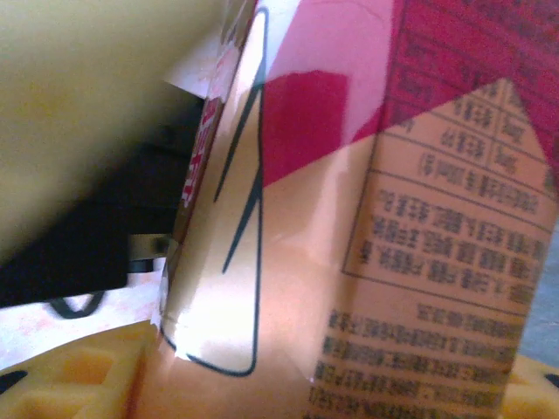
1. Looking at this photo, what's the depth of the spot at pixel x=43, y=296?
The spot at pixel x=43, y=296 has a depth from the camera of 8.0 centimetres.
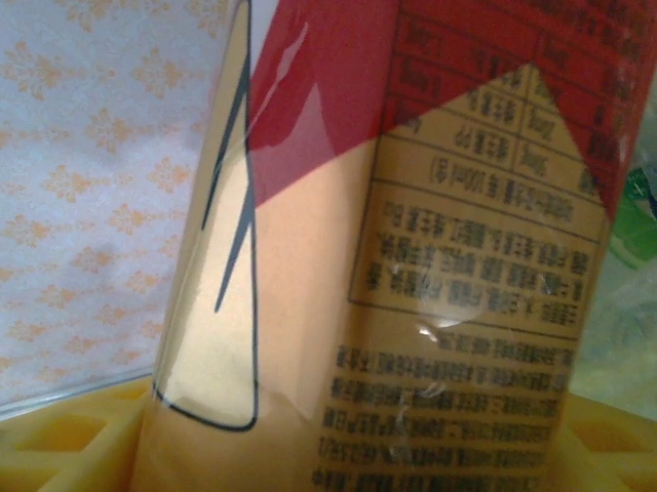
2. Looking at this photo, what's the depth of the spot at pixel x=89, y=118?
The spot at pixel x=89, y=118 has a depth from the camera of 45.9 centimetres.
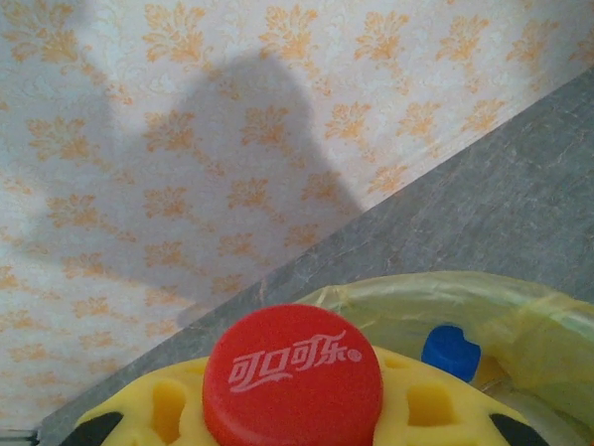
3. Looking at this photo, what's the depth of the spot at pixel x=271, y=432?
The spot at pixel x=271, y=432 has a depth from the camera of 6.2 centimetres.
